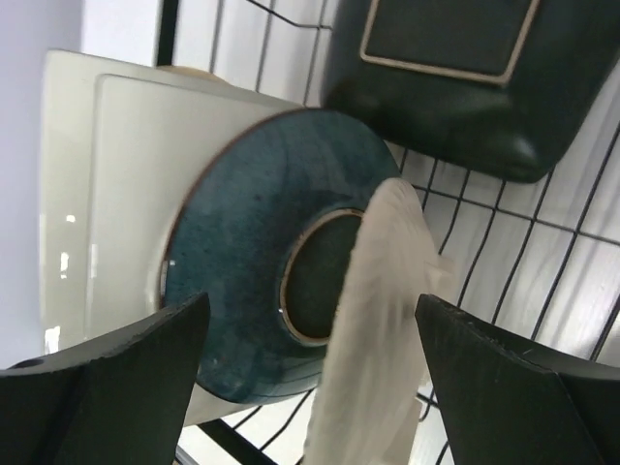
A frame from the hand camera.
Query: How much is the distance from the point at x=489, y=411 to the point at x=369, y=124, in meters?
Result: about 0.236 m
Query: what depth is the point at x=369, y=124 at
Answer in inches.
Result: about 11.2 in
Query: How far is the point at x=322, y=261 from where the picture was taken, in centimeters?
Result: about 24.0 cm
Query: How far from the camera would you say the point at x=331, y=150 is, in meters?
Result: about 0.237 m
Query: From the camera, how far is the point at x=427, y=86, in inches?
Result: about 9.7 in
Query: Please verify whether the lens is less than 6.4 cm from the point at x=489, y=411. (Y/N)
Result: N
